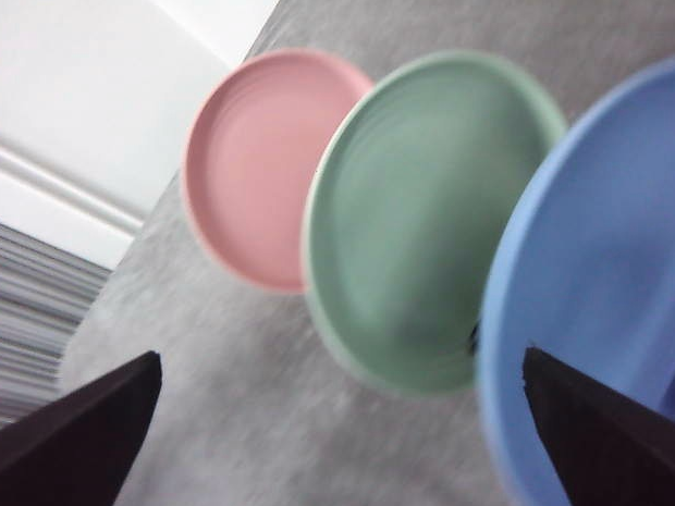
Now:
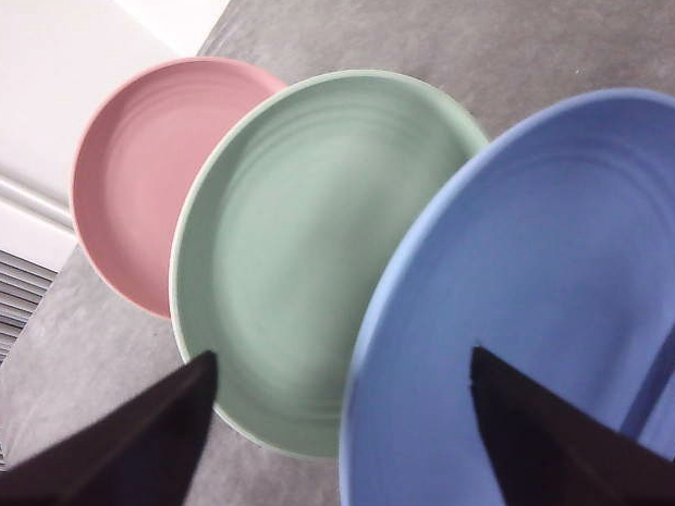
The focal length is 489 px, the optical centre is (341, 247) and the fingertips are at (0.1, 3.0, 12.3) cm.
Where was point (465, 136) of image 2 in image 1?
[542, 114]
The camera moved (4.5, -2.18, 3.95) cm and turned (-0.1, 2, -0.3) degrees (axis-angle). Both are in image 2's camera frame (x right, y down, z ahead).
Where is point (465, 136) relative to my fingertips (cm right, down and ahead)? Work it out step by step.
Same point in image 1: (542, 114)
Lens distortion: small
With the camera's turn undone = (542, 114) rotated by (0.1, -2, 0.3) degrees = (523, 116)
Shift in x = 523 - 465 = 58 px
Pixels from centre = 523 - 341 = 182 px
Depth = (focal length * move right - pixels from centre * move ahead) / shift = (489 * 4.5 - 182 * 3.95) / 58 = (2200.5 - 718.9) / 58 = 1481.6 / 58 = 25.5 cm
Right of the camera = (x - centre x) * depth / focal length = (465 - 341) * 25.5 / 489 = 6.5 cm
Down from the camera = (y - centre y) * depth / focal length = (136 - 247) * 25.5 / 489 = -5.8 cm
From the fingertips = (right, down, depth) - fingertips = (6.5, -5.8, 25.5) - (0.1, 3.0, 12.3) = (6.4, -8.8, 13.2) cm
Would the fingertips close on that exact spot? no
